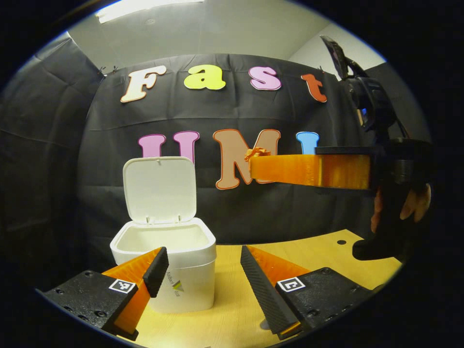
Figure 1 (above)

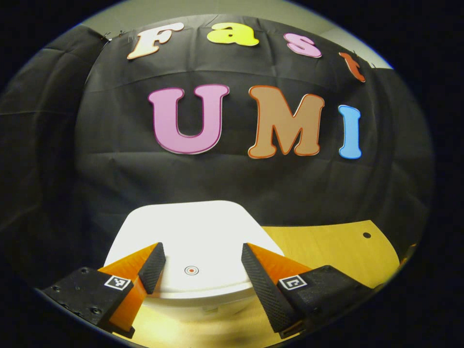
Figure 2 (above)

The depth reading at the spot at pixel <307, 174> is 607 mm.
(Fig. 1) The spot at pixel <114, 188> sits 619 mm from the camera.
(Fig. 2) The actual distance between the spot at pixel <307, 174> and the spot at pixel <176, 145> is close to 556 mm.
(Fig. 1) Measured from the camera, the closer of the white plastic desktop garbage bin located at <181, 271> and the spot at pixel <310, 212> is the white plastic desktop garbage bin located at <181, 271>.
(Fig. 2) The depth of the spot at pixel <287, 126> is 527 mm.
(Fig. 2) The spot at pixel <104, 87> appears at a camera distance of 415 mm.
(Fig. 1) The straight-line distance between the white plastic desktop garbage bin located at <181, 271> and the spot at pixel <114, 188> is 673 mm.
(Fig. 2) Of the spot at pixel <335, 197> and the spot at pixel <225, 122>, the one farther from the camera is the spot at pixel <335, 197>.
